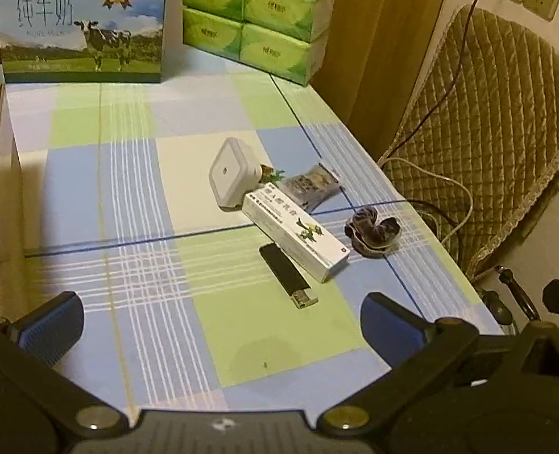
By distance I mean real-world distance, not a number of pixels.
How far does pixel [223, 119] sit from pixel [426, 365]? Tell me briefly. About 56.6 cm apart.
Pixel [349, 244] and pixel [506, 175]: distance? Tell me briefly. Estimated: 52.7 cm.
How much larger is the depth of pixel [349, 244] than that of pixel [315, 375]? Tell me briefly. By about 11.9 cm.
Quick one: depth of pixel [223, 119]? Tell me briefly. Around 60.3 cm.
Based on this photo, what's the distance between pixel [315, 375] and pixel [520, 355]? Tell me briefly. Best guess: 30.6 cm.
